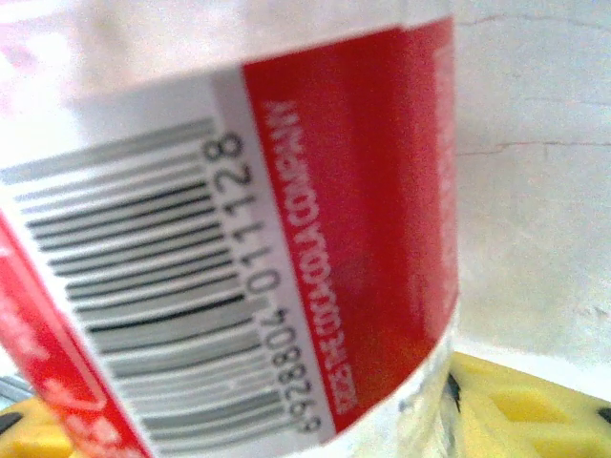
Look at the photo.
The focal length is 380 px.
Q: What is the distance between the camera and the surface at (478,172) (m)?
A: approx. 0.081 m
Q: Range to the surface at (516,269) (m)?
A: approx. 0.088 m
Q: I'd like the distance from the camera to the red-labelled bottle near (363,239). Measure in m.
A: approx. 0.054 m
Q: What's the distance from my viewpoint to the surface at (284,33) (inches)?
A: approx. 3.1 in
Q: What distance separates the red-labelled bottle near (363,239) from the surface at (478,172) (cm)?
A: approx. 4.2 cm
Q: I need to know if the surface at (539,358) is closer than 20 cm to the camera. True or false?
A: true
